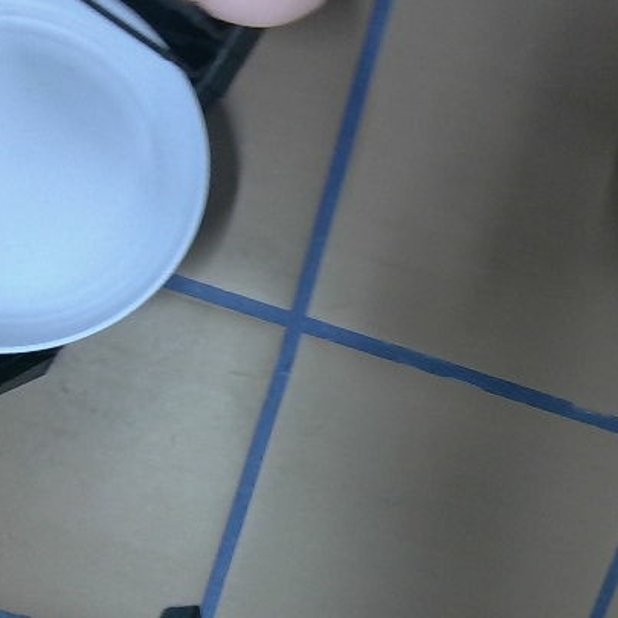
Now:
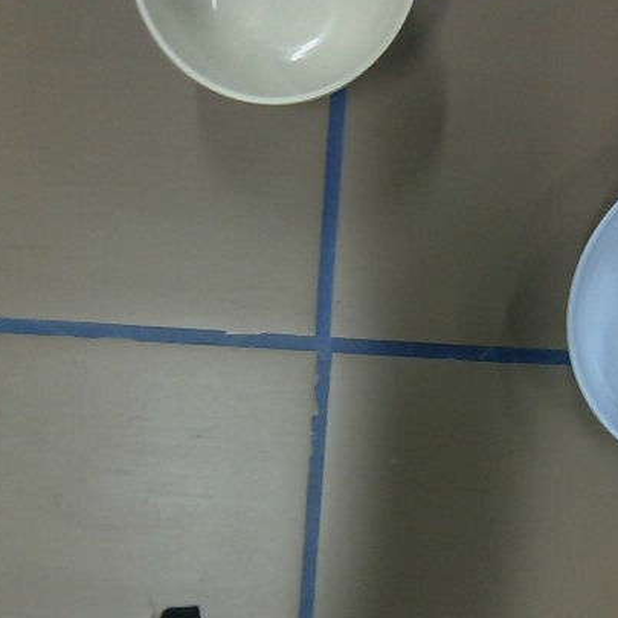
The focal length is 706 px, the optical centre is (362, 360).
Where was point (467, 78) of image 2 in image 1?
out of view
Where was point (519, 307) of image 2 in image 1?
out of view
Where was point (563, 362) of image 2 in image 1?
out of view
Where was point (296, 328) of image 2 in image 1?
out of view
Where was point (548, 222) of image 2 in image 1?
out of view
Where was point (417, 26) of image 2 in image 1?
out of view
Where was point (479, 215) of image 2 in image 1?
out of view
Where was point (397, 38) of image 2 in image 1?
out of view
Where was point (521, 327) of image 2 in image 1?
out of view
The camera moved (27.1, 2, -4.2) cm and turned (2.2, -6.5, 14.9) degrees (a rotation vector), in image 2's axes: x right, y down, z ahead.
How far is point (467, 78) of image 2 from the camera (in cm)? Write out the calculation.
In image 1: out of view, so can't triangulate
Estimated depth ≈ 43.5 cm
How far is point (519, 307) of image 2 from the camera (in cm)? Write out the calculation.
In image 1: out of view, so can't triangulate
Estimated depth ≈ 45.4 cm
